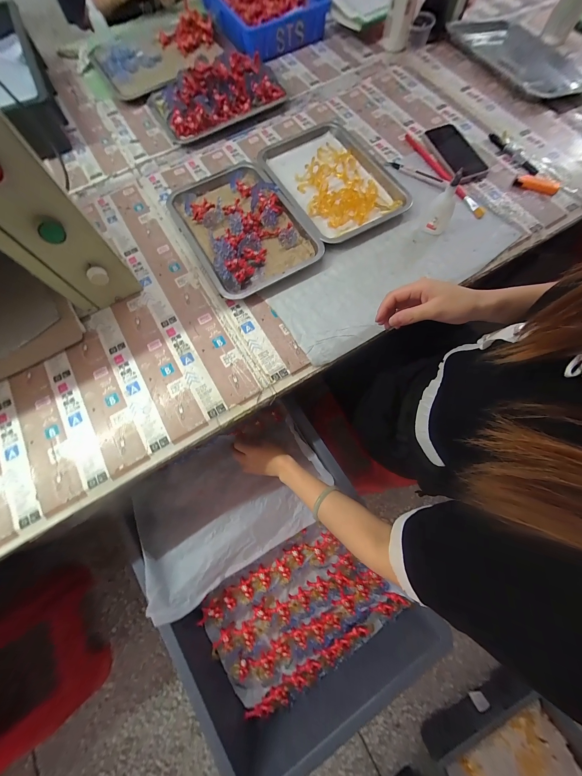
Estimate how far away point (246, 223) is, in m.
0.47
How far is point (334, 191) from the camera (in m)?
0.51
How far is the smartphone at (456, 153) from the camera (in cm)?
53.0
